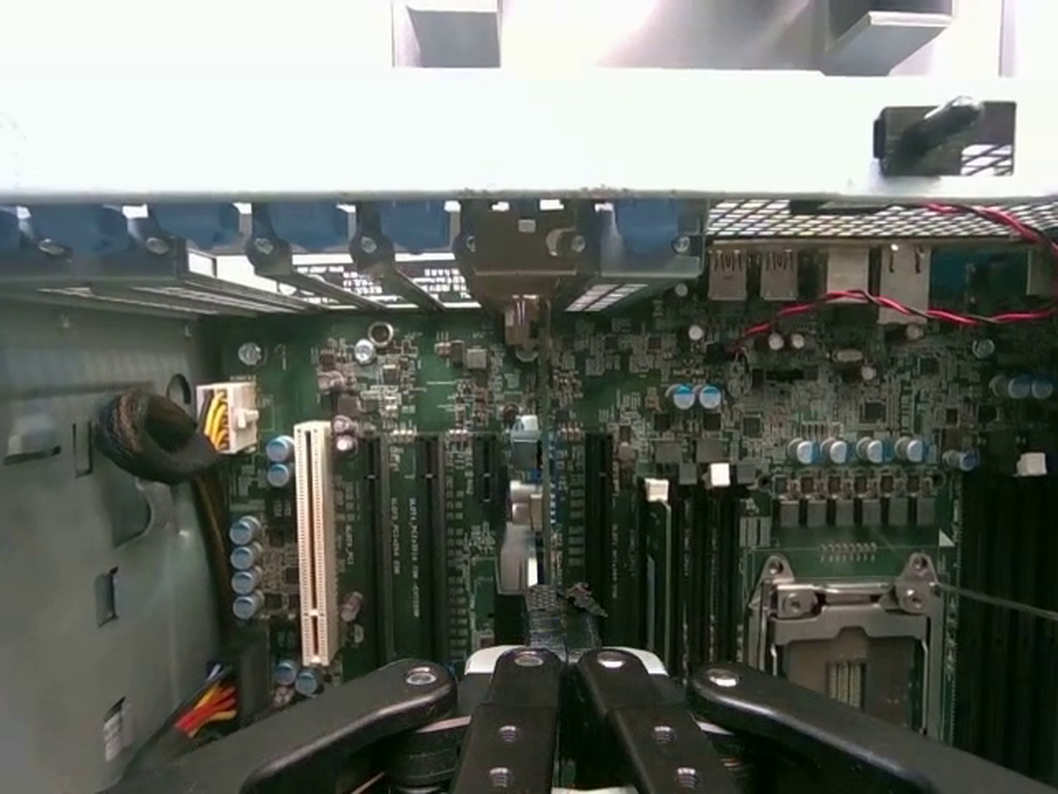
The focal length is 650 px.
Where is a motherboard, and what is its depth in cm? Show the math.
Position in the image: (711, 462)
Edge pixels: (244, 454), (961, 500)
Size in pixels = √((961 − 244)² + (500 − 454)²) = 718 px
True size ≈ 26.9 cm
Distance = focal length × true size ÷ size in pixels = 650 × 26.9 ÷ 718 = 24.4 cm
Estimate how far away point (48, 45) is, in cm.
24.1
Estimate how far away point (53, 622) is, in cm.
15.9
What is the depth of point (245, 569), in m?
0.235
